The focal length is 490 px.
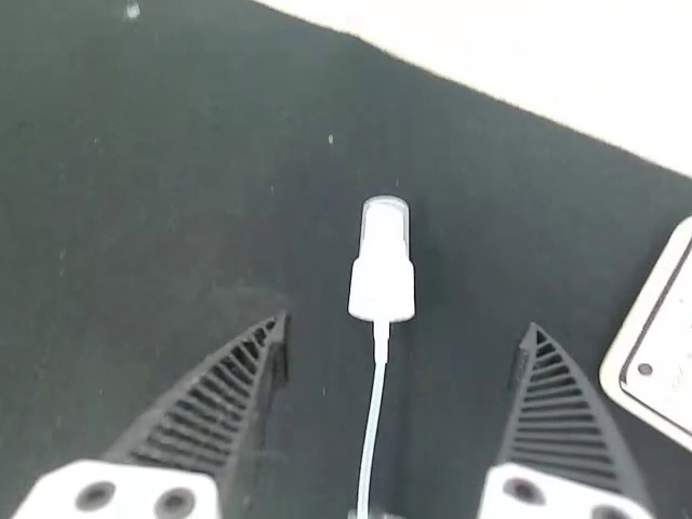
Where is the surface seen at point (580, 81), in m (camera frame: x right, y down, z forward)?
(0.108, -0.078, 0.222)

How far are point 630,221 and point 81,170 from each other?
0.246 m

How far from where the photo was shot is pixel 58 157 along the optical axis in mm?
237

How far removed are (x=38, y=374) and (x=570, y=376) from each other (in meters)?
0.204

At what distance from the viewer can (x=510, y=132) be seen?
0.727 feet

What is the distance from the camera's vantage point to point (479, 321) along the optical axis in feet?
0.648

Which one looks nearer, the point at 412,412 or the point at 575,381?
the point at 575,381

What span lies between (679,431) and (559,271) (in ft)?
0.226

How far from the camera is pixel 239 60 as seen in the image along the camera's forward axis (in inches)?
9.57

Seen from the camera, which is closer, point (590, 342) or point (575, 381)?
point (575, 381)

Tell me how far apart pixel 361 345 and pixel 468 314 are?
0.148ft

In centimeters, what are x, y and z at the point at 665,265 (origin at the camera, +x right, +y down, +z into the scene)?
(12.7, 0.4, 19.2)

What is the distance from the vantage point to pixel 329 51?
241 mm

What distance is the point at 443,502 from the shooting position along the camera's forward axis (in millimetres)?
180

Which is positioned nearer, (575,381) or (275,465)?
(575,381)

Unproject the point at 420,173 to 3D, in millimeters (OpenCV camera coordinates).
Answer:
(36, -36, 218)

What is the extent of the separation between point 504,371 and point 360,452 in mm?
64

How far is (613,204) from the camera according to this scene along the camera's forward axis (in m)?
0.207

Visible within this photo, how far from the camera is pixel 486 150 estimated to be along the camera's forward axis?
219 mm

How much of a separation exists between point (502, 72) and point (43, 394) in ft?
0.809

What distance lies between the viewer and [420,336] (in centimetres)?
19.7
